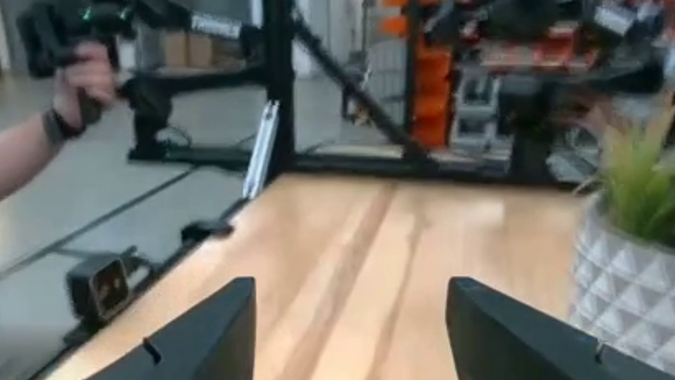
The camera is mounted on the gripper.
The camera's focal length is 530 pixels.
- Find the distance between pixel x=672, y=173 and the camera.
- 29.3 centimeters
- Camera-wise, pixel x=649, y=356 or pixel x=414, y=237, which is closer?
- Pixel x=649, y=356
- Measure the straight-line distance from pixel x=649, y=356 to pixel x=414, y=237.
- 32.0 centimeters
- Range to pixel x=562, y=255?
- 55.5 centimeters
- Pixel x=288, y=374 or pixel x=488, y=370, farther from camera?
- Pixel x=288, y=374
